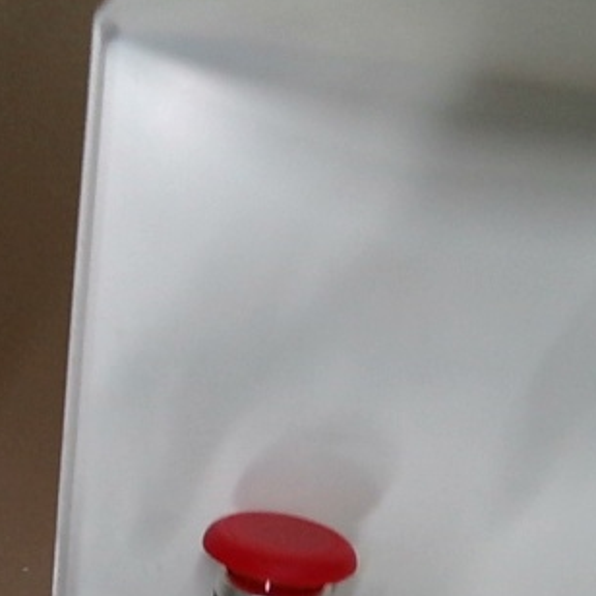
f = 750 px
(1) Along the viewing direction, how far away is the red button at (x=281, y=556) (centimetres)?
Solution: 18.4 centimetres.
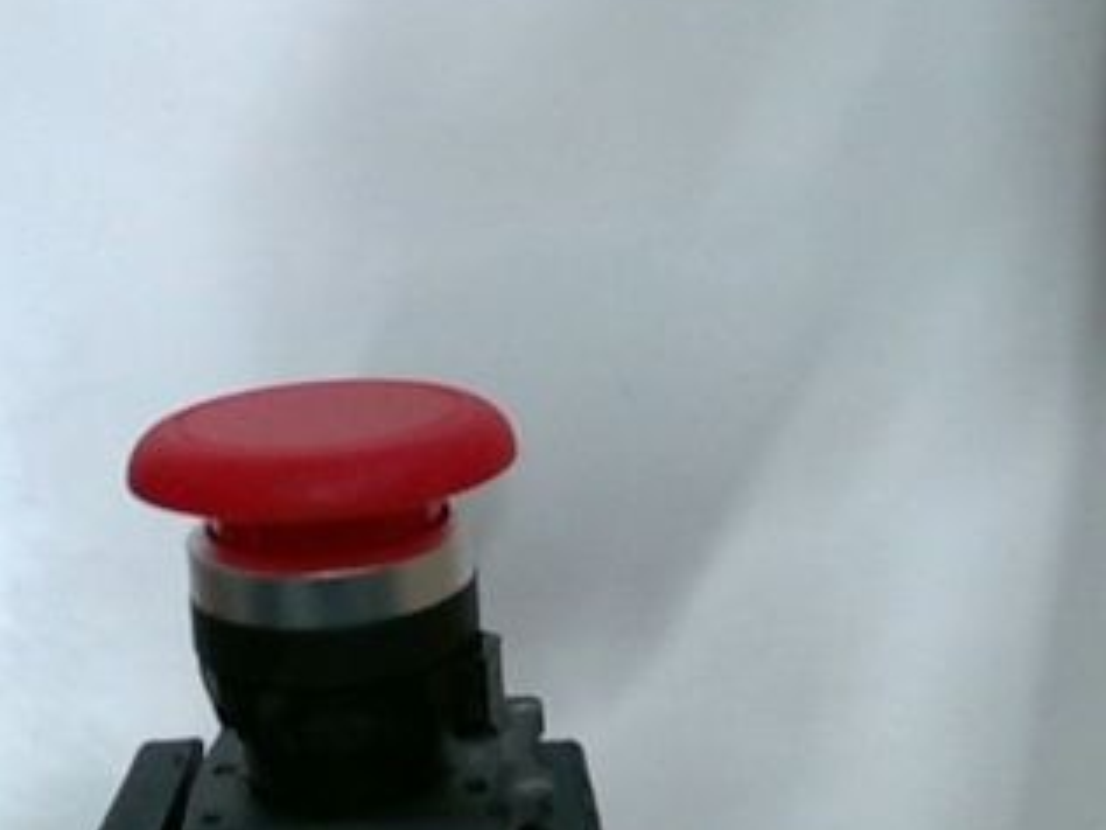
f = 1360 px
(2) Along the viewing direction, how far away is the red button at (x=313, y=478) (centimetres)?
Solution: 13.2 centimetres.
